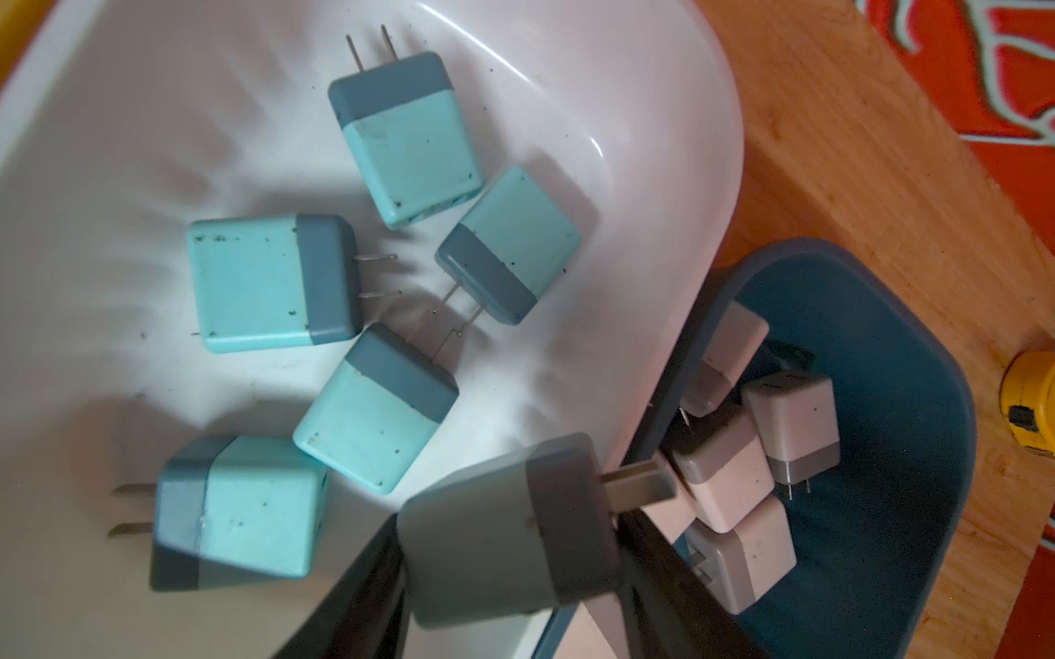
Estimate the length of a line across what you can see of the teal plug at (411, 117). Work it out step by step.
Physical span ≈ 4.0 cm
Opposite edges: (348, 143), (456, 99)
Apparent span = √((456 − 348)² + (143 − 99)²) = 117 px
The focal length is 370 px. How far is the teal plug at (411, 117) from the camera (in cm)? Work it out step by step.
Distance from the camera = focal length × physical span ÷ apparent span = 370 × 4.0 ÷ 117 = 12.6 cm
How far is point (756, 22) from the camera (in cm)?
19.9
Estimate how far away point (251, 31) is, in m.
0.13
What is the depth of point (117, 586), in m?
0.14
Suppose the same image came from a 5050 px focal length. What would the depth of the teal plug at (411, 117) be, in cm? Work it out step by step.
Distance from the camera = focal length × physical span ÷ apparent span = 5050 × 4.0 ÷ 117 = 172.6 cm
